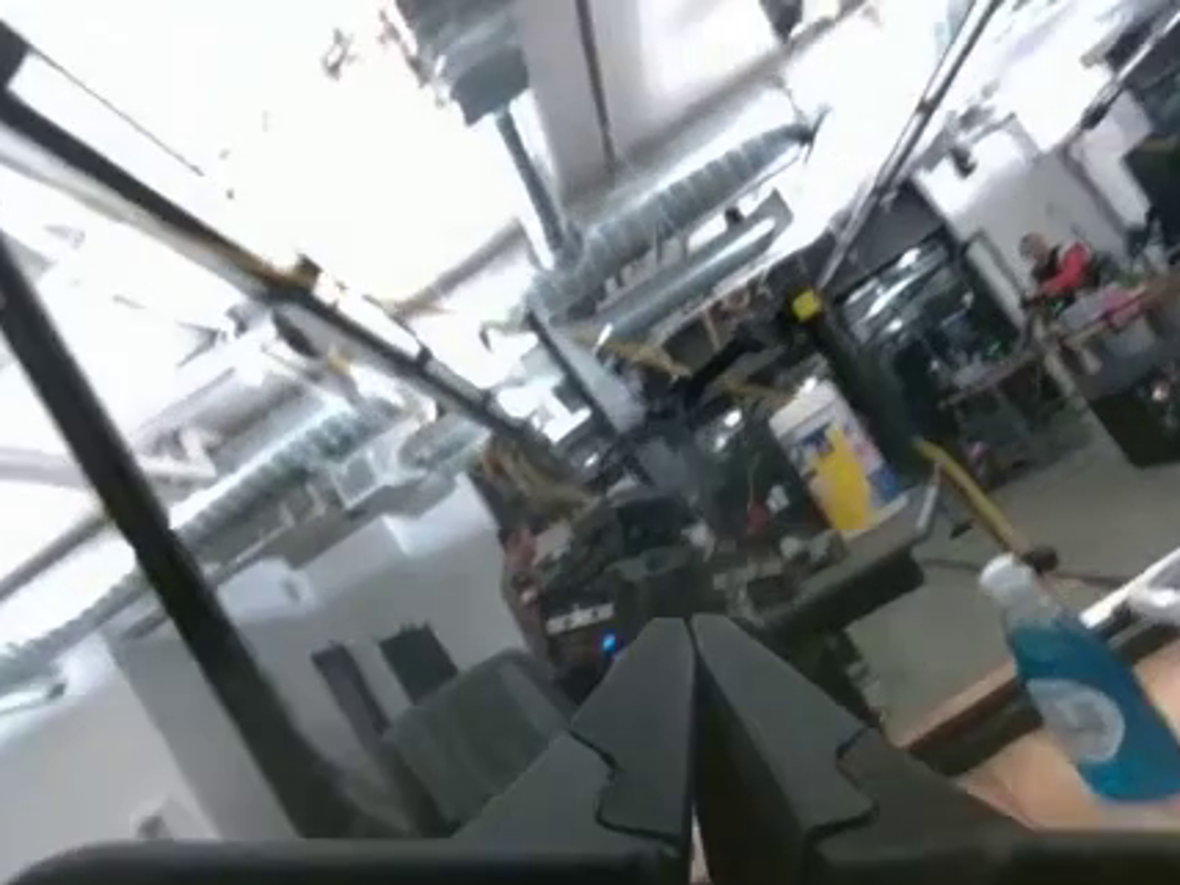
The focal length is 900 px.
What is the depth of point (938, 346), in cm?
572.1
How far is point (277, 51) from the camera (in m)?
2.757
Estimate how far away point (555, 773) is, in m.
0.066
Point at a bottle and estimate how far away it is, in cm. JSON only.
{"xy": [1115, 734], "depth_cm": 54.1}
